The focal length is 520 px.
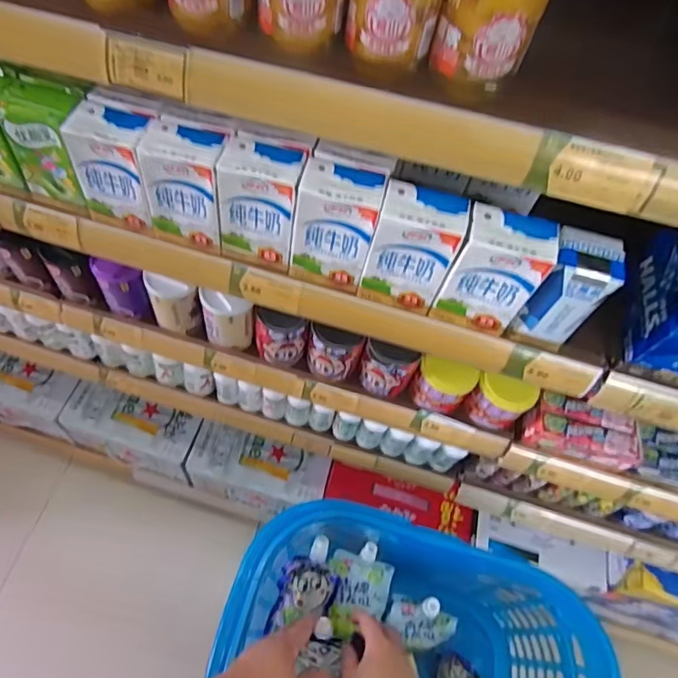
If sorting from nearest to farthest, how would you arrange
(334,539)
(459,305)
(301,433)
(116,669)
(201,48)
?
(201,48) → (459,305) → (334,539) → (301,433) → (116,669)

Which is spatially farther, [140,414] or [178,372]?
[140,414]

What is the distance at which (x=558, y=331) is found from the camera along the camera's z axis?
444 mm

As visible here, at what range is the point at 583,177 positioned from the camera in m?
0.353

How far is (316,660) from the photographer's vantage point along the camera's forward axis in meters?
0.649

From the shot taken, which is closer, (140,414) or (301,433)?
(301,433)

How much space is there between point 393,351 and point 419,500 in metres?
0.531

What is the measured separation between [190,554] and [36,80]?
1303 millimetres

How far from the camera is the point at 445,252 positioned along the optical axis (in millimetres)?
402

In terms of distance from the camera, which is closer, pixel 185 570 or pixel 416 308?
pixel 416 308

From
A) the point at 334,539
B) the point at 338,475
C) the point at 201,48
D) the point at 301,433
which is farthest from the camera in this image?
the point at 338,475

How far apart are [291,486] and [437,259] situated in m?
0.739

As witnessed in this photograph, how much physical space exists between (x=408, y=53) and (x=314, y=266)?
187mm

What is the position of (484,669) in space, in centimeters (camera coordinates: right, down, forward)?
(20.3, 46.7, 79.0)

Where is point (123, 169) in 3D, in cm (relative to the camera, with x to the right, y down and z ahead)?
(-18.2, -14.4, 41.5)

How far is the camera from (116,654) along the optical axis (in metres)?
1.292

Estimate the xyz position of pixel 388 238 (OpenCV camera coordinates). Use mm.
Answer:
(37, -79, 402)

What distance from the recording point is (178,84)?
359 millimetres

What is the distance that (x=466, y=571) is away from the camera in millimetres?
711

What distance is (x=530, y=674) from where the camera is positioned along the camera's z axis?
72.2cm

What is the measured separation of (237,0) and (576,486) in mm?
630

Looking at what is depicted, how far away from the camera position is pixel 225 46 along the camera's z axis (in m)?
0.351

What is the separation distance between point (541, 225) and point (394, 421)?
13.07 inches
